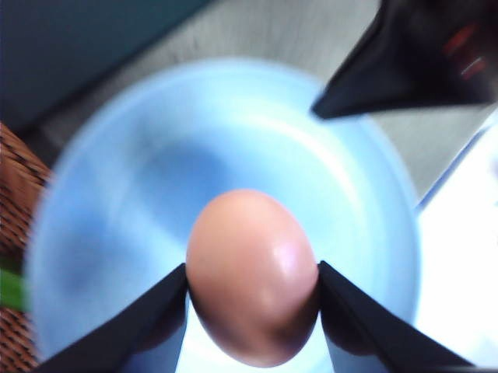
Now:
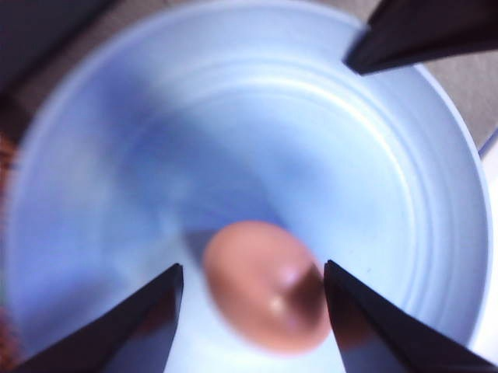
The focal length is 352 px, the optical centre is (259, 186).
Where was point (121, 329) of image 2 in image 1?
on the gripper
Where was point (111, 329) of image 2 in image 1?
on the gripper
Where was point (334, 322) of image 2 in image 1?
on the gripper
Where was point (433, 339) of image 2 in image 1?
on the gripper
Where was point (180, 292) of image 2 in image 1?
on the gripper
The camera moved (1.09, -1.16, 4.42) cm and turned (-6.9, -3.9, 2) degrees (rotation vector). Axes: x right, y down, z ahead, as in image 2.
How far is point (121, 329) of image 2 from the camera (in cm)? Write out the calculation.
Match in image 1: it moves with the camera, so can't triangulate
Depth by eye ≈ 8.1 cm
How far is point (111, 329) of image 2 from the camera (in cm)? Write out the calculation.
Match in image 1: it moves with the camera, so can't triangulate
Depth by eye ≈ 8.2 cm
